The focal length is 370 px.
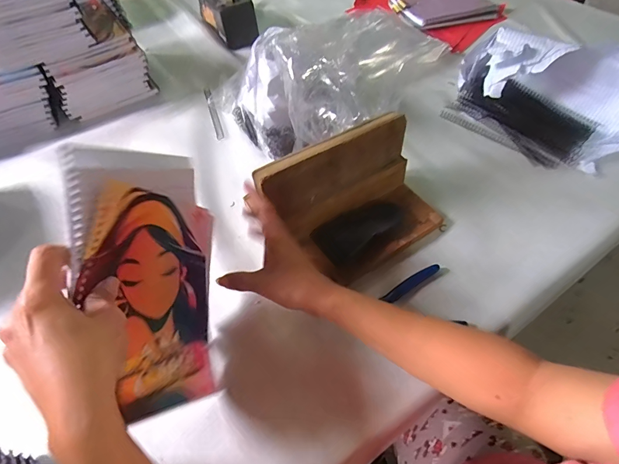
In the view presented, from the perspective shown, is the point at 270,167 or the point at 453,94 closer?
the point at 270,167

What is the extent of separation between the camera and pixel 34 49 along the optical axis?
1.964ft

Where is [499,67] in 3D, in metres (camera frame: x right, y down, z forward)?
(0.317, -0.275, 0.593)

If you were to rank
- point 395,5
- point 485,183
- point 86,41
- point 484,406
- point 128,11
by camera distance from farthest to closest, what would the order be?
point 128,11
point 395,5
point 86,41
point 485,183
point 484,406

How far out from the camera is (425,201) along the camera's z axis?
0.52 metres

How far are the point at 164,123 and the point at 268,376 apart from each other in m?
0.51

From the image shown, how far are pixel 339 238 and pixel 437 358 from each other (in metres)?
0.20

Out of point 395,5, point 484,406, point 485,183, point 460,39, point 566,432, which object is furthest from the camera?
point 395,5

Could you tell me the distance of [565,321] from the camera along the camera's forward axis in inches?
46.97

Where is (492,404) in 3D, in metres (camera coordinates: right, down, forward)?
(0.160, 0.150, 0.318)

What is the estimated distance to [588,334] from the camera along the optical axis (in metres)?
1.17

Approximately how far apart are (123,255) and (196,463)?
21.2cm

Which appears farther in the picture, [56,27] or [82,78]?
[82,78]

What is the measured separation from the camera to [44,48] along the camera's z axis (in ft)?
1.98

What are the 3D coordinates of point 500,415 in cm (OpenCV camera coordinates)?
(16.7, 16.0, 31.9)

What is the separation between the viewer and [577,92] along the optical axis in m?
0.60

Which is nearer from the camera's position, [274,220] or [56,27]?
[274,220]

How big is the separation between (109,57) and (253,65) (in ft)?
0.95

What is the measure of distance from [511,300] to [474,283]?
0.155 feet

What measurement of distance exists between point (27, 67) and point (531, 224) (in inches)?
32.02

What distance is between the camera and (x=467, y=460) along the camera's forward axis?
461 mm

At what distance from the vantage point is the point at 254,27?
80.0cm

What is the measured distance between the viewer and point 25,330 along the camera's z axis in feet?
0.79
